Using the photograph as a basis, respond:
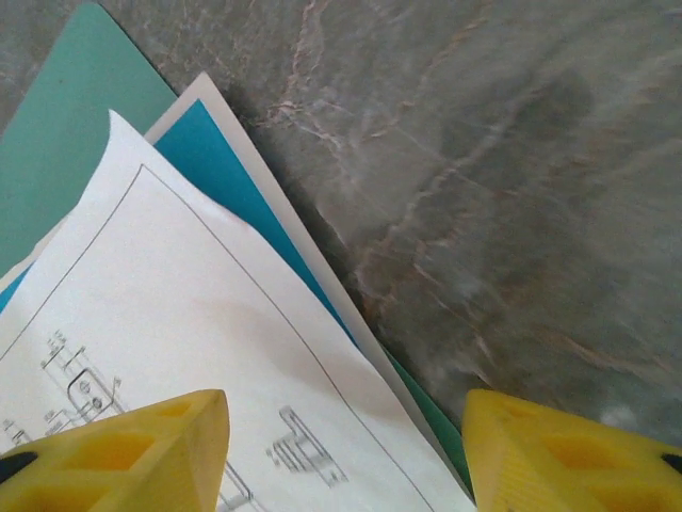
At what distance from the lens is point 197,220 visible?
107mm

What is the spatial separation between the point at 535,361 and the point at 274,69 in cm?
8.9

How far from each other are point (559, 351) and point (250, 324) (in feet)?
0.25

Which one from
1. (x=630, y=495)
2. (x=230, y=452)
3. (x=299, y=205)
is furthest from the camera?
(x=230, y=452)

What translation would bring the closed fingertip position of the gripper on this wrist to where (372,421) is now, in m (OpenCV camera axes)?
(0.007, 0.008, 0.013)

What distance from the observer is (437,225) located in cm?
9.3

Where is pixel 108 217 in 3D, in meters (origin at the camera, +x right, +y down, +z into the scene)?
(-0.067, -0.010, 0.116)

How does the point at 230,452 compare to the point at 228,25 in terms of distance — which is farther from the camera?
the point at 230,452

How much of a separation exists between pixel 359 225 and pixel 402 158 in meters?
0.02

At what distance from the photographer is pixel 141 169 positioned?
0.353ft

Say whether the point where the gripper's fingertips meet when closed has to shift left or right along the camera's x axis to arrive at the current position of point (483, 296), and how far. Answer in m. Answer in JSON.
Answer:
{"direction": "right", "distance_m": 0.030}

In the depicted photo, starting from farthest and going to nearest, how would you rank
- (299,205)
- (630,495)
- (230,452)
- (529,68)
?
(230,452) → (299,205) → (529,68) → (630,495)

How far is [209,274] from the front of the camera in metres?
0.11

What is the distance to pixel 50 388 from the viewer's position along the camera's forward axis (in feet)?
0.47

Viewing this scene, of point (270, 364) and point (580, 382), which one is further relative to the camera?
point (270, 364)

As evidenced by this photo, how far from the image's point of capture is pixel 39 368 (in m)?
0.14

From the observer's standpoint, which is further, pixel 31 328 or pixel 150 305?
pixel 31 328

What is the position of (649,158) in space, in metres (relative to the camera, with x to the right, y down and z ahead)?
(0.056, -0.017, 0.076)

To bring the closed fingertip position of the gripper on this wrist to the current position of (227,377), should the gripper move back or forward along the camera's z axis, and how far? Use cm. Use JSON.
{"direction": "forward", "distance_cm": 2.4}

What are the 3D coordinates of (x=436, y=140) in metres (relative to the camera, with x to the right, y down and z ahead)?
(0.019, -0.024, 0.088)

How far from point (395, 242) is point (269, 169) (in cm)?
3.5

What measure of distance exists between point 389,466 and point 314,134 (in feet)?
0.28

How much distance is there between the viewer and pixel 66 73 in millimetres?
117

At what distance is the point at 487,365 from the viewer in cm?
9.6

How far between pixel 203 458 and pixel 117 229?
7.0cm

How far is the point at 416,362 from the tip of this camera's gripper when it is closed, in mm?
21

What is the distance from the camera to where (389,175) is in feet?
0.31
